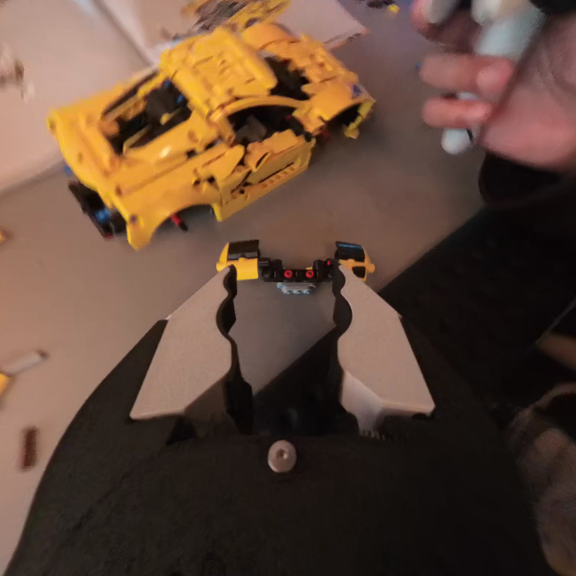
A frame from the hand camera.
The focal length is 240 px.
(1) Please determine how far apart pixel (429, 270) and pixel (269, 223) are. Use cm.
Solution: About 14.0 centimeters, straight-line.
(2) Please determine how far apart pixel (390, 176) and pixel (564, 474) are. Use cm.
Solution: About 26.3 centimeters, straight-line.
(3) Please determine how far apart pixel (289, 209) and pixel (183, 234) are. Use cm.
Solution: About 9.5 centimeters, straight-line.
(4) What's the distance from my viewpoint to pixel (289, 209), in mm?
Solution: I'd say 221 millimeters.
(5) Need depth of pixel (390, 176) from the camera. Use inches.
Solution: 9.6 inches.
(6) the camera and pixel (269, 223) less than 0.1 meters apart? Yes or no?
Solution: No
